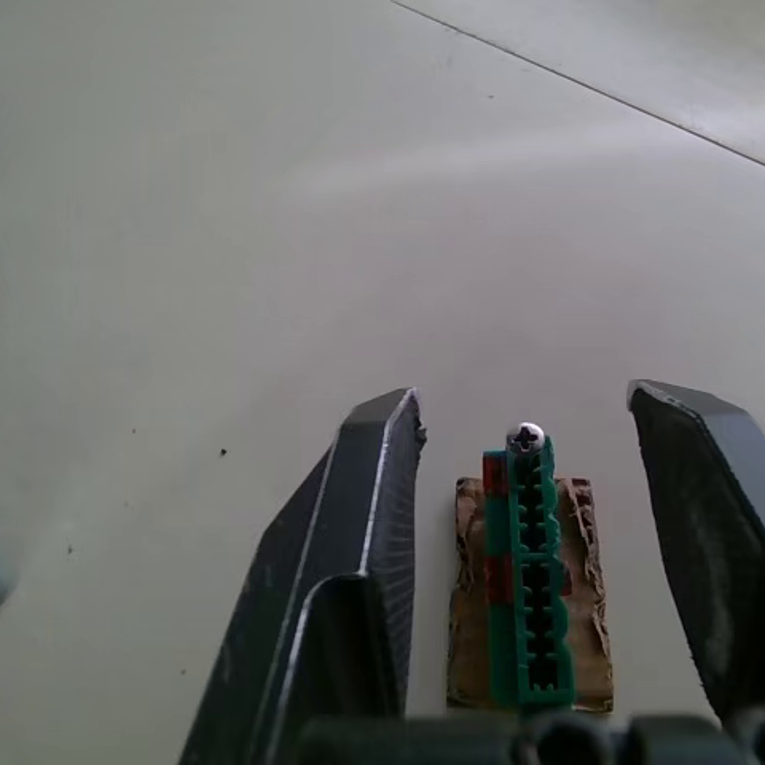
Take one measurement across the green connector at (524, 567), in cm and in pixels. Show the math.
Actual size ≈ 1.3 cm
Opposite edges: (487, 570), (563, 565)
Apparent size = √((563 - 487)² + (570 - 565)²) = 76 px
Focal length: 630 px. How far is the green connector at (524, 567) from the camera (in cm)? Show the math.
Distance = focal length × actual size / apparent size = 630 × 1.3 / 76 = 10.8 cm
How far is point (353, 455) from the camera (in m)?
0.075
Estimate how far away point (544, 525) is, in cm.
10.8
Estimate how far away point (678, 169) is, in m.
0.180
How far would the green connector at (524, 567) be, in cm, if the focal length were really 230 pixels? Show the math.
Distance = focal length × actual size / apparent size = 230 × 1.3 / 76 = 3.9 cm
